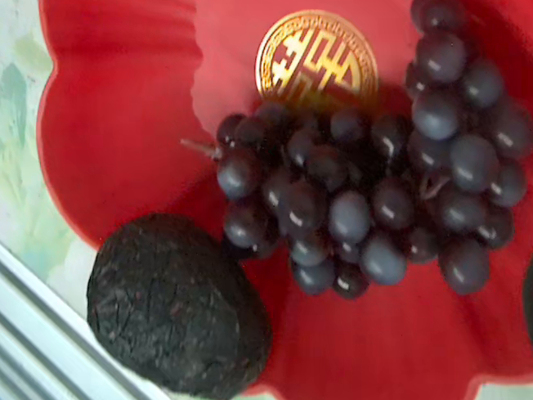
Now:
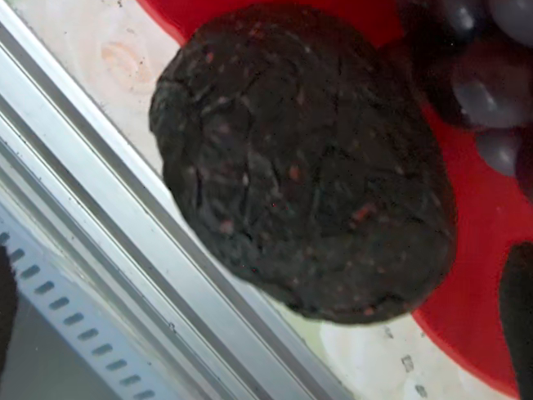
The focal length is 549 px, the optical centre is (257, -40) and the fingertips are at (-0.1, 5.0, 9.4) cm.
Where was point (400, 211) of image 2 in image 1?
[198, 304]
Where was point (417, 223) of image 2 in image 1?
[211, 309]
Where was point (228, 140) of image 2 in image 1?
[106, 287]
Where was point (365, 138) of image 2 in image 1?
[171, 268]
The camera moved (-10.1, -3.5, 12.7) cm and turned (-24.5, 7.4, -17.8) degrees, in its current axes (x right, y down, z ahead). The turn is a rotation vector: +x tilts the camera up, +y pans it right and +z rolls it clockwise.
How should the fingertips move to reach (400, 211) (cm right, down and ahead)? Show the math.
Match in image 1: (198, 304)
Lens distortion: small
Corrected for the turn = (198, 304) rotated by (24.5, -7.4, 17.8) degrees = (81, 2)
Disparity in x = 81 - 400 = -319 px
Pixels from centre = 81 - 257 = -176 px
Depth = (focal length · move right - pixels from centre · move ahead) / disparity = (549 · (-10.1) - (-176) · 12.7) / (-319) = (-5544.9 - (-2235.2)) / (-319) = -3309.7 / (-319) = 10.4 cm
Right of the camera ≈ 2.7 cm
Down from the camera ≈ 4.4 cm
Offset = (right, down, depth) - fingertips = (2.7, 4.4, 10.4) - (-0.1, 5.0, 9.4) = (2.8, -0.6, 1.0) cm
Between the fingers? maybe
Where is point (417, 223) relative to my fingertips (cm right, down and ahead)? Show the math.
Match in image 1: (211, 309)
Lens distortion: small
Corrected for the turn = (211, 309) rotated by (24.5, -7.4, 17.8) degrees = (91, 9)
Disparity in x = 91 - 417 = -326 px
Pixels from centre = 91 - 257 = -166 px
Depth = (focal length · move right - pixels from centre · move ahead) / disparity = (549 · (-10.1) - (-166) · 12.7) / (-326) = (-5544.9 - (-2108.2)) / (-326) = -3436.7 / (-326) = 10.5 cm
Right of the camera ≈ 3.1 cm
Down from the camera ≈ 4.7 cm
Offset = (right, down, depth) - fingertips = (3.1, 4.7, 10.5) - (-0.1, 5.0, 9.4) = (3.2, -0.3, 1.1) cm
Between the fingers? maybe
